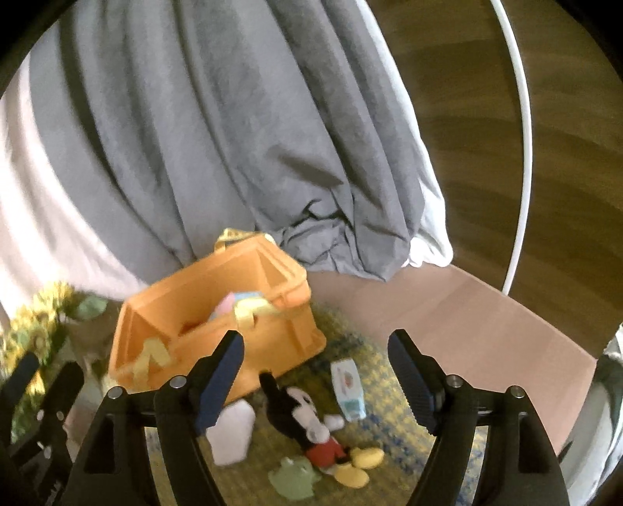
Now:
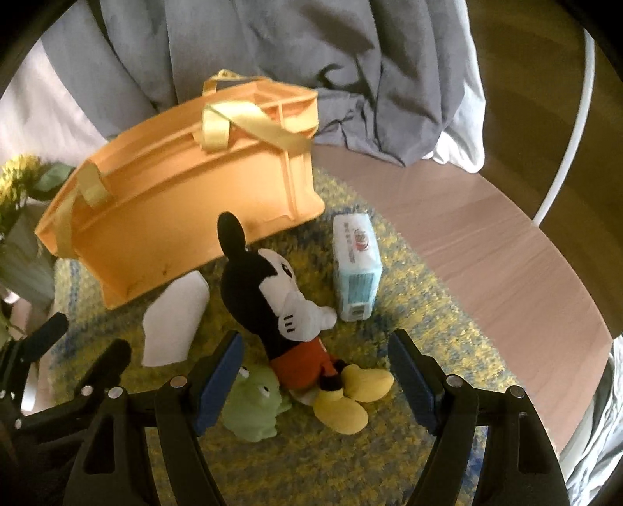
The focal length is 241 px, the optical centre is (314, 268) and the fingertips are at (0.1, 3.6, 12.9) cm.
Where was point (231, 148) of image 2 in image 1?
[256, 325]
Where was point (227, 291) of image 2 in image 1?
[269, 415]
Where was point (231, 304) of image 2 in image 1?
[273, 421]
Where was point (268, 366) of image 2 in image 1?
[304, 456]
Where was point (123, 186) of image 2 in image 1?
[185, 355]
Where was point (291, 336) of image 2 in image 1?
[314, 441]
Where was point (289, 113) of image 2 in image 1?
[290, 291]
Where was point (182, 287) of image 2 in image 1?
[235, 411]
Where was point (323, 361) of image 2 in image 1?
[336, 449]
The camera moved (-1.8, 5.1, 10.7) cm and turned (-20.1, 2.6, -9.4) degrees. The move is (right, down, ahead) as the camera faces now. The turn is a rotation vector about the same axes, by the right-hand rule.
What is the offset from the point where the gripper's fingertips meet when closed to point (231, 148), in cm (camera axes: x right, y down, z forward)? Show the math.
Same point in image 1: (256, 325)
Lens distortion: too large to triangulate
Estimated depth ≈ 15.9 cm
Right of the camera ≈ -6.4 cm
Down from the camera ≈ -9.1 cm
Offset = (right, down, depth) - fingertips = (-6.4, -9.1, 15.9) - (0.1, 3.6, 12.9) = (-6.5, -12.7, 3.0) cm
Is that point where the fingertips would close? no
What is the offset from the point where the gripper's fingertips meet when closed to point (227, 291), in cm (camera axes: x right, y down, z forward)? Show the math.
Same point in image 1: (269, 415)
Lens distortion: too large to triangulate
Estimated depth ≈ 15.1 cm
Right of the camera ≈ -5.8 cm
Down from the camera ≈ 1.6 cm
Offset = (right, down, depth) - fingertips = (-5.8, 1.6, 15.1) - (0.1, 3.6, 12.9) = (-5.9, -2.0, 2.2) cm
Is that point where the fingertips would close? no
